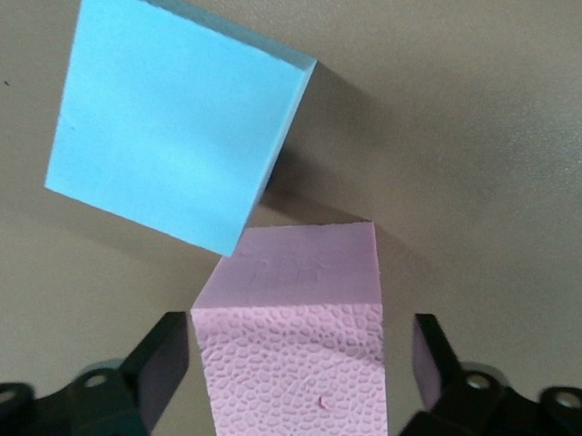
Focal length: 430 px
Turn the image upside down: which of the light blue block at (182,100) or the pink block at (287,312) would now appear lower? the light blue block
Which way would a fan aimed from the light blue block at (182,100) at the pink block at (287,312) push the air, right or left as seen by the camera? right
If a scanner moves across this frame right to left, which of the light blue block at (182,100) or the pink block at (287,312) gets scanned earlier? the pink block
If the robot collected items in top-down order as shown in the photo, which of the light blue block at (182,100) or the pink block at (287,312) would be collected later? the pink block
